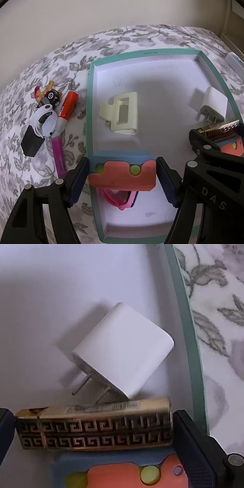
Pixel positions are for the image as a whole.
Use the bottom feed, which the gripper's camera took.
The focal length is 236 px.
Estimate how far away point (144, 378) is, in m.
0.119
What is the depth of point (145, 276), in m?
0.174
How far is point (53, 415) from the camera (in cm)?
11.1
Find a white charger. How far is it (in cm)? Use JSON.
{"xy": [123, 349], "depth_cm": 12.3}
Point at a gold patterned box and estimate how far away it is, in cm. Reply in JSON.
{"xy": [96, 429], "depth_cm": 10.7}
